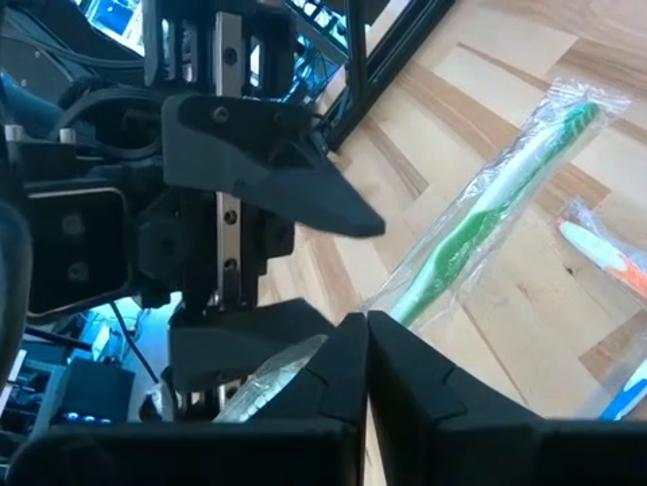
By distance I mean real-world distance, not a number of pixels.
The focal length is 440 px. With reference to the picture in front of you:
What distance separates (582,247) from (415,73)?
1.142 ft

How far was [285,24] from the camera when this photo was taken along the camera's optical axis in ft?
0.573

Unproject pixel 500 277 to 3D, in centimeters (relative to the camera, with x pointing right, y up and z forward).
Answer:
(13.5, -2.6, 33.0)

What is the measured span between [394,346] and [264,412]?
32mm

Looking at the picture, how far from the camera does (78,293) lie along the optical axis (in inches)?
6.45

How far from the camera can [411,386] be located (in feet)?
0.224

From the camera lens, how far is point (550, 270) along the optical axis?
300 mm

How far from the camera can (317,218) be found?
12.2 cm

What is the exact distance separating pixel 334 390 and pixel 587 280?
27.2 cm

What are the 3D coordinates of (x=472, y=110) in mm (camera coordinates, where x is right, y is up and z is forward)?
(150, 134, 439)

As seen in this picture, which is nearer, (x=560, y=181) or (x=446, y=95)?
(x=560, y=181)

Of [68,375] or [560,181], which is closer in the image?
[560,181]

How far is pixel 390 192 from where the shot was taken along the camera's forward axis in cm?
48.8

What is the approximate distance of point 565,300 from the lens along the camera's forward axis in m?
0.284

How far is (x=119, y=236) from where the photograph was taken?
0.565ft

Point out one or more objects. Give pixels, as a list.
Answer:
- green-and-white wrapped toothbrush [487,203]
- handle [396,304]

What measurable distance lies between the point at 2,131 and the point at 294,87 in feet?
0.410

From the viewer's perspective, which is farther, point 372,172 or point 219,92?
point 372,172
